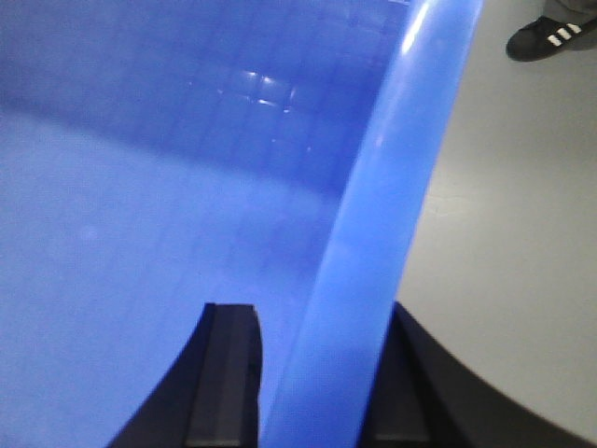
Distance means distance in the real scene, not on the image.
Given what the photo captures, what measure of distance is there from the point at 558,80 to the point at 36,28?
1.057 meters

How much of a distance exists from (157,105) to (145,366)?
0.150 m

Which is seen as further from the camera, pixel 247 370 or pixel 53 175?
pixel 53 175

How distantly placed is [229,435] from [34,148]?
26.5 cm

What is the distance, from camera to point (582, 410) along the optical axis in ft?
3.184

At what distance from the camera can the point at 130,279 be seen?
0.252m

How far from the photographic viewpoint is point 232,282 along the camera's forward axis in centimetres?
24.7

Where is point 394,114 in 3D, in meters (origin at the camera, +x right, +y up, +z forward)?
(0.023, 0.023, 0.111)

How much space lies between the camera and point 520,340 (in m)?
0.984

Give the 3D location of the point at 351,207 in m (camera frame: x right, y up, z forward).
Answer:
(0.013, 0.000, 0.112)

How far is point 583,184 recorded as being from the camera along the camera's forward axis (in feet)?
3.339

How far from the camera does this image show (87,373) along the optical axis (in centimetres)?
24.2

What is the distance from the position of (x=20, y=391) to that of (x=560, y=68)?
1162 millimetres

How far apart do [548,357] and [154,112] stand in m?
1.011

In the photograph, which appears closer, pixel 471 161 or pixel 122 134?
pixel 122 134

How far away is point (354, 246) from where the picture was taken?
4.19 inches

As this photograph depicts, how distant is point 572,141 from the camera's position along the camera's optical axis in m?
1.019

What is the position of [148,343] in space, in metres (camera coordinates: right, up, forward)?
(-0.078, -0.071, 0.243)

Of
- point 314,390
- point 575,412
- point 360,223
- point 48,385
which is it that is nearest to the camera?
point 314,390

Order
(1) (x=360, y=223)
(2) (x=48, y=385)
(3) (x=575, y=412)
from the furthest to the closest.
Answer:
(3) (x=575, y=412) > (2) (x=48, y=385) > (1) (x=360, y=223)

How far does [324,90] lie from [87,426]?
0.220m

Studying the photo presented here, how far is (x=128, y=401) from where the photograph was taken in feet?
0.777

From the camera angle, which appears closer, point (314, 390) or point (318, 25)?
point (314, 390)
